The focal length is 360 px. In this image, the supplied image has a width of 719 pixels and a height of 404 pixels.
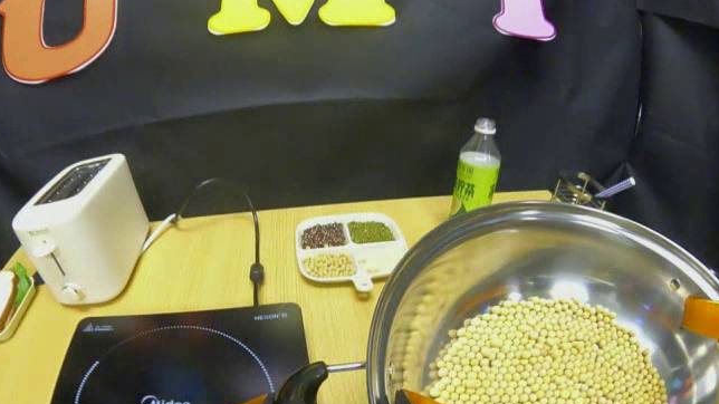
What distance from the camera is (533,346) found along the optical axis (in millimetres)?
208

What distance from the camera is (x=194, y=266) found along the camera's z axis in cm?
45.5

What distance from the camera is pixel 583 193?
488 mm

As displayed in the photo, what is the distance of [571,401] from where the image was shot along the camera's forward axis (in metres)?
0.162

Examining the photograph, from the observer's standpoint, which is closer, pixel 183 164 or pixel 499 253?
pixel 499 253

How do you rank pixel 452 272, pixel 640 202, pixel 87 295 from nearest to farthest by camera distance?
pixel 452 272 < pixel 87 295 < pixel 640 202

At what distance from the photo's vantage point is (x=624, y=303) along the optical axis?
0.223 metres

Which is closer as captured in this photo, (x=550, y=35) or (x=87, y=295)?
(x=87, y=295)

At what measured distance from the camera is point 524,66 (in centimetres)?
65.3

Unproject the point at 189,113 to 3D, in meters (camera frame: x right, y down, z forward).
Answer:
(-0.312, -0.197, 0.594)

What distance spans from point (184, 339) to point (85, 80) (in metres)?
0.580

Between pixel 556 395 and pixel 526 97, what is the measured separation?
2.257 feet

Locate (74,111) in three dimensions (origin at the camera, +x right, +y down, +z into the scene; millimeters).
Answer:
(-536, -223, 500)

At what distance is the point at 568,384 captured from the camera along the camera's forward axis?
175 millimetres

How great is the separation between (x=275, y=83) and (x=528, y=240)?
0.542 metres

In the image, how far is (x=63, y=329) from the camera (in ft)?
1.014

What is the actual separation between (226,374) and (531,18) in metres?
0.862

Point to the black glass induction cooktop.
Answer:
(171, 374)
